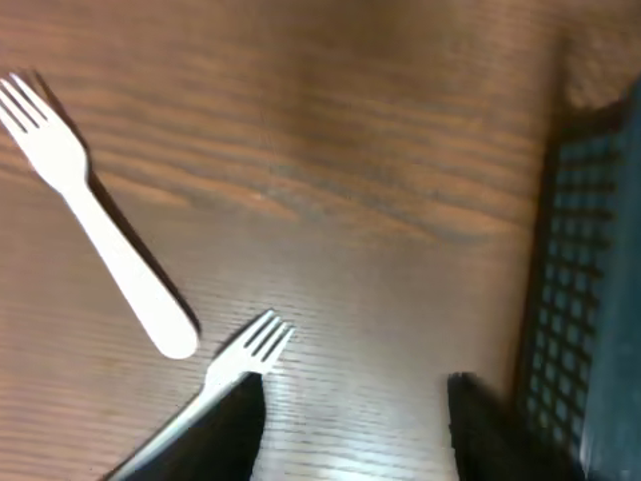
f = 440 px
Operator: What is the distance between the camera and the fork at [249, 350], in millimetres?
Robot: The depth is 239 mm.
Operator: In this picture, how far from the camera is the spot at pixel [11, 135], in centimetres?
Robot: 23.2 cm.
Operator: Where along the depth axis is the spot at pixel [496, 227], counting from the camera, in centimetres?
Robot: It's roughly 23.9 cm from the lens.
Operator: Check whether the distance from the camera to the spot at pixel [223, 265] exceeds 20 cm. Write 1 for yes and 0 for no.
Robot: 1
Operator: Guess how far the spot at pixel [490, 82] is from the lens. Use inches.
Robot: Somewhere near 9.1 in.
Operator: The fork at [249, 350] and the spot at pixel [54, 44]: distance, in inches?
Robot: It comes to 7.3 in.
